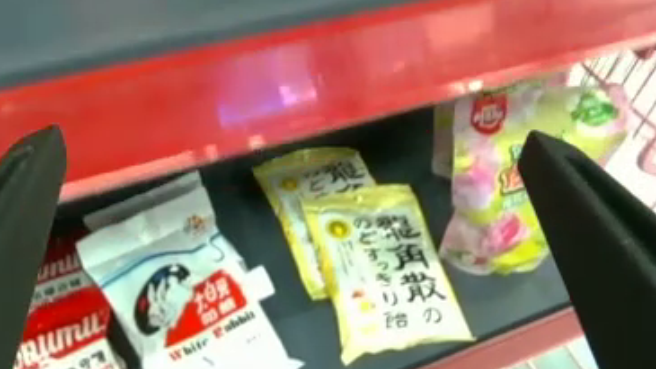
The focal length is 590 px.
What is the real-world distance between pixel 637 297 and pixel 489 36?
16.8cm

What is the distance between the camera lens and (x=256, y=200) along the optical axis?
2.187ft

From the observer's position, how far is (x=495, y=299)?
62.9 cm

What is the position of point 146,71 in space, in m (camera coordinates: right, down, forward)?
(-0.062, -0.038, 0.193)

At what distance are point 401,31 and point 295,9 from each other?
0.043 meters

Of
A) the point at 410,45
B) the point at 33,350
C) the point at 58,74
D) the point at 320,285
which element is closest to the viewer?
the point at 58,74

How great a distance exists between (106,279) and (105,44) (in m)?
0.390

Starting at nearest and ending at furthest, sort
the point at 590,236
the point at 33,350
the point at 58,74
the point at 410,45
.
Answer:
the point at 590,236
the point at 58,74
the point at 410,45
the point at 33,350

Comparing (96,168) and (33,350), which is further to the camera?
(33,350)

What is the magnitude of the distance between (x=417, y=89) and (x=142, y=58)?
0.108m

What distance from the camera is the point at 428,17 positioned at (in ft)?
0.762

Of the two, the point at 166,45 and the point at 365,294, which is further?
the point at 365,294

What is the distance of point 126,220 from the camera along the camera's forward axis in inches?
22.05

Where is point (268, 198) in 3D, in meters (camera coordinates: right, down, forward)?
(-0.069, 0.016, 0.662)

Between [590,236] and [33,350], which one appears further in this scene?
[33,350]

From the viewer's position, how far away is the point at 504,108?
549mm

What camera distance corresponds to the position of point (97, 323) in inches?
19.88

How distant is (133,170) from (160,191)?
1.420 ft

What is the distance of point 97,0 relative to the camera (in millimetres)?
211

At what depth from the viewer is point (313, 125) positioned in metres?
0.225

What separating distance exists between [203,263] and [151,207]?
0.080 metres

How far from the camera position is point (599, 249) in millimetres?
109

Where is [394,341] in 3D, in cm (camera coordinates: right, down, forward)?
(6.0, 14.6, 56.6)
